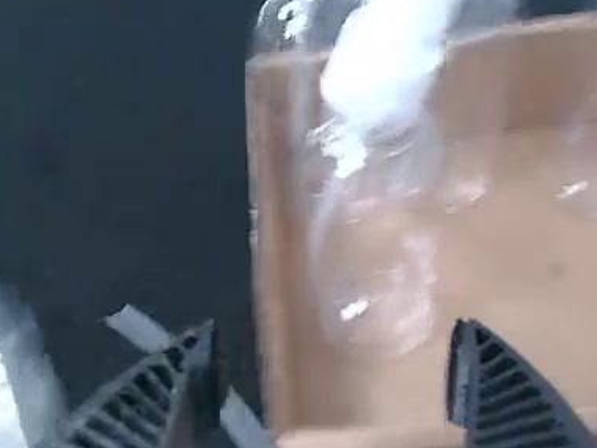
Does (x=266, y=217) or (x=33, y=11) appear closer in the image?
(x=266, y=217)

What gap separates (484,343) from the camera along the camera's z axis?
0.121 m

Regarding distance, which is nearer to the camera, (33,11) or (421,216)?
(421,216)

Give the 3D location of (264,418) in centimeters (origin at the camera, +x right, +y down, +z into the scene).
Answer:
(-1.1, 6.1, 22.4)

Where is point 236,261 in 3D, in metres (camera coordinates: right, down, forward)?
(-0.022, 0.014, 0.257)

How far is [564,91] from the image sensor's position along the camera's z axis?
25.7 cm

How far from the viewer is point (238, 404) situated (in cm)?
22.8

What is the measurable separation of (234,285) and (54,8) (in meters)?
0.185

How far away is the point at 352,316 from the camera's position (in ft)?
0.788

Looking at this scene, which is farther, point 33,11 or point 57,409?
point 33,11

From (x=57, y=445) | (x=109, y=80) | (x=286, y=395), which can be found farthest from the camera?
(x=109, y=80)

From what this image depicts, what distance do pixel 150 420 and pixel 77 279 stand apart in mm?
174

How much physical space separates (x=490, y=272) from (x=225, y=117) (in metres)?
0.125

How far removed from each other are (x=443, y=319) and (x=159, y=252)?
10.6cm

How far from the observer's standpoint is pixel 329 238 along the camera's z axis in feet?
0.846

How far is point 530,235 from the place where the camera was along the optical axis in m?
0.251

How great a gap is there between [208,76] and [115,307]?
112 mm

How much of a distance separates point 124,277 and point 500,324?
0.435 ft

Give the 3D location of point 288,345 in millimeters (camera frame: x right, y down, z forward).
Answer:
(-3, 39, 228)

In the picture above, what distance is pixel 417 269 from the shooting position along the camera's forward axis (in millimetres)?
248

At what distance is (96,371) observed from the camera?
24.1 centimetres

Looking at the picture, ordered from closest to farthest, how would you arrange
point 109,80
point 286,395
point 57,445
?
point 57,445 → point 286,395 → point 109,80

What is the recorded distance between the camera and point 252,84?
0.241 meters
